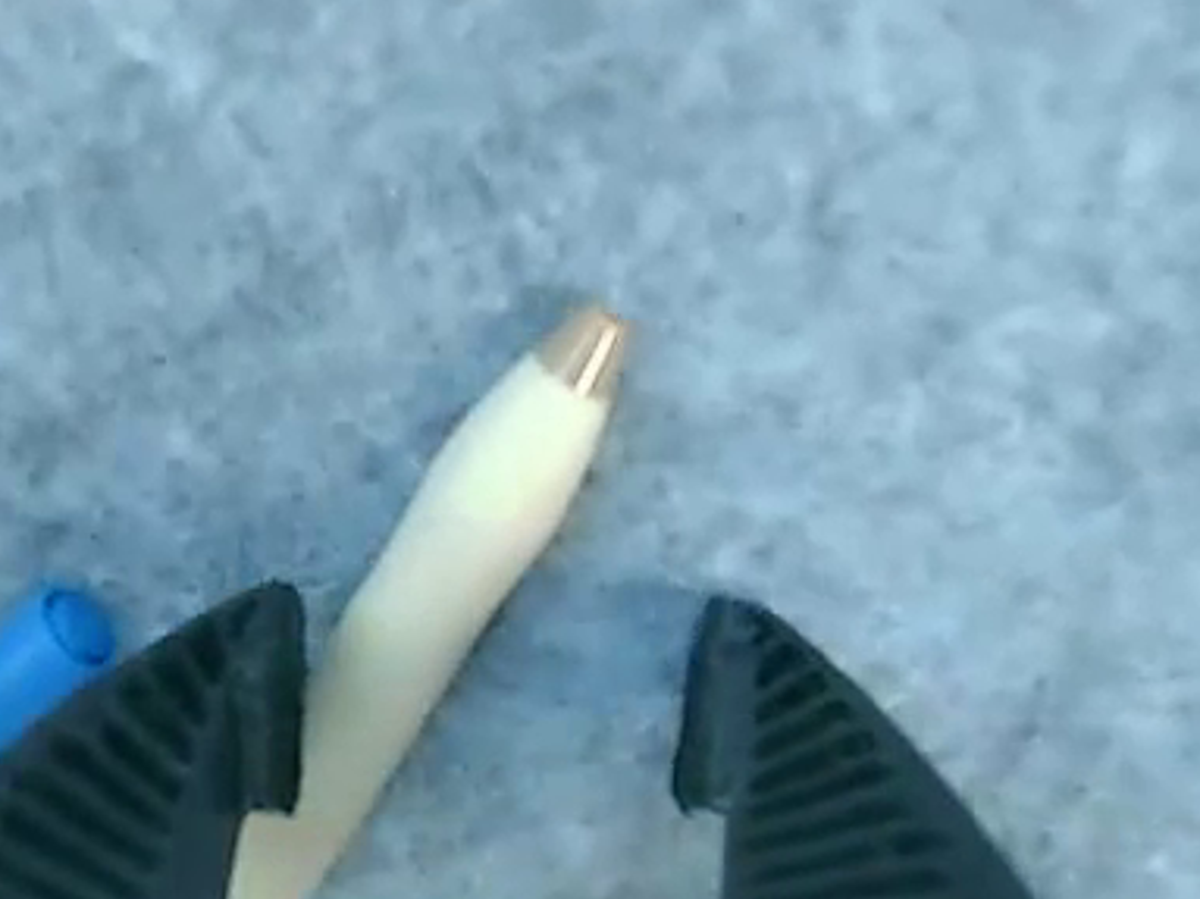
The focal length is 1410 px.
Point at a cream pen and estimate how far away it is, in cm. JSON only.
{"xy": [452, 552], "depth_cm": 11.2}
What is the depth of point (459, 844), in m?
0.131
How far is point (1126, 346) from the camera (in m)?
0.110
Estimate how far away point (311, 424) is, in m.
0.119
